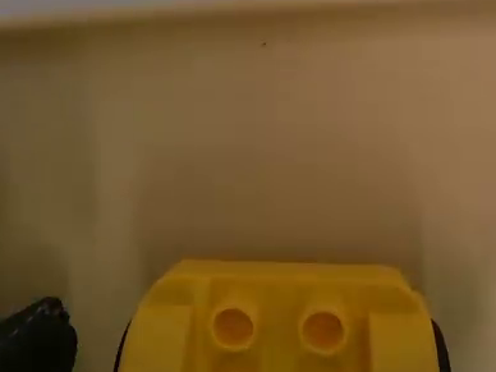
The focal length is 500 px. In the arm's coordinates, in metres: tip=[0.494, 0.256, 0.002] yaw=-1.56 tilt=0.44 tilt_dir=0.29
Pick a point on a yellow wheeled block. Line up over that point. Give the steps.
Yellow wheeled block: at (279, 364)
Going straight down, the gripper lands at: (289, 327)
Offset right in the picture ~ -0.001 m
Offset up in the picture ~ -0.005 m
Picture right, in the arm's axes = (cos(yaw), sin(yaw)) = (cos(-1.56), sin(-1.56)) = (0.011, -1.000)
Picture up, in the arm's axes = (-sin(yaw), cos(yaw)) = (1.000, 0.011)
Move = offset right * picture right + offset up * picture up = -0.001 * (0.011, -1.000) + (-0.005) * (1.000, 0.011) = (-0.005, 0.001) m
Target = tip + move = (0.494, 0.256) + (-0.005, 0.001) = (0.489, 0.257) m
Length of the move = sqrt((-0.005)**2 + 0.001**2) = 0.005 m
Lined up before the move (within 0.02 m)? 0.005 < 0.02, so yes
